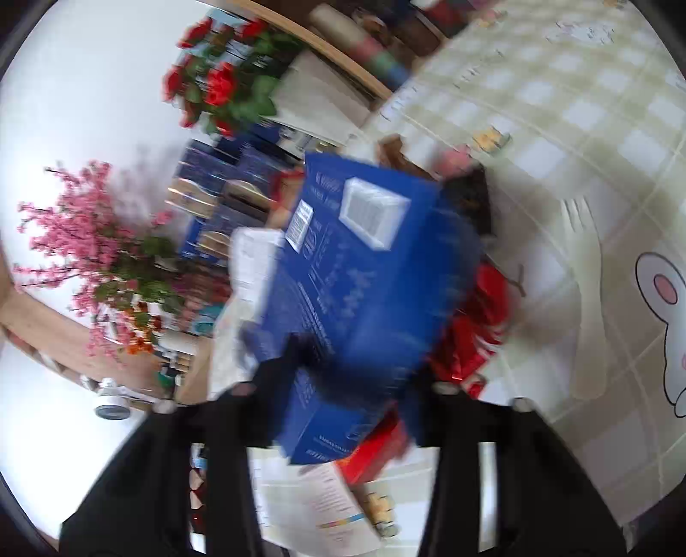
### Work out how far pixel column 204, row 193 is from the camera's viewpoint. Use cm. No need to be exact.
roughly 69 centimeters

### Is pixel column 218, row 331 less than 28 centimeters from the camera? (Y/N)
N

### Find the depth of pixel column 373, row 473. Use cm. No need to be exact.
roughly 14 centimeters

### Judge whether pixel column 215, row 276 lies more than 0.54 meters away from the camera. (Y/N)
Y

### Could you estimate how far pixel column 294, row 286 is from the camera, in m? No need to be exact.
roughly 0.14 meters

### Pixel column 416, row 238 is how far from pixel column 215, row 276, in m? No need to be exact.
roughly 0.90 meters

